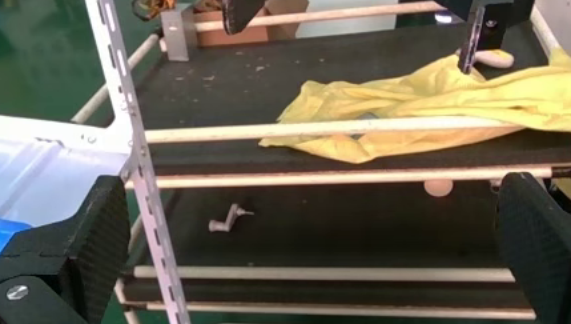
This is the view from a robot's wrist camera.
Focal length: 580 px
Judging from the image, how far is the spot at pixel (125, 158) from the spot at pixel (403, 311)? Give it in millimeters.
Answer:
865 mm
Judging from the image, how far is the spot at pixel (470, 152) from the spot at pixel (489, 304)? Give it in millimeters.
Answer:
389 mm
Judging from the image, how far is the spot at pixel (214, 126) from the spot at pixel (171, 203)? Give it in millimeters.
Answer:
453 mm
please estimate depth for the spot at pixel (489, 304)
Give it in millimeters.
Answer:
1295 mm
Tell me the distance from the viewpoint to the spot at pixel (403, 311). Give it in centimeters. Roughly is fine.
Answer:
131 cm
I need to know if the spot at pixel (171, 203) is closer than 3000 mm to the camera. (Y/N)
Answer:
Y
